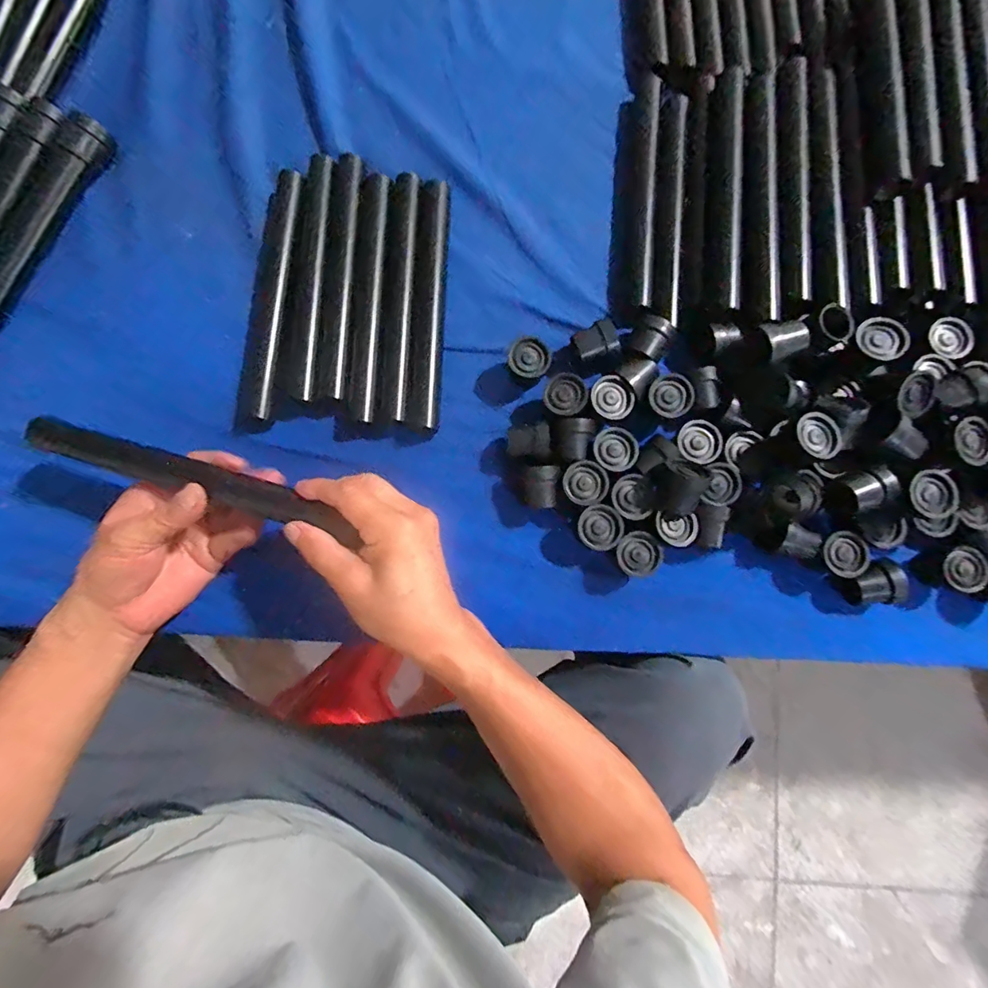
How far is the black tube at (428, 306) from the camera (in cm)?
41.1
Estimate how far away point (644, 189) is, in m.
0.415
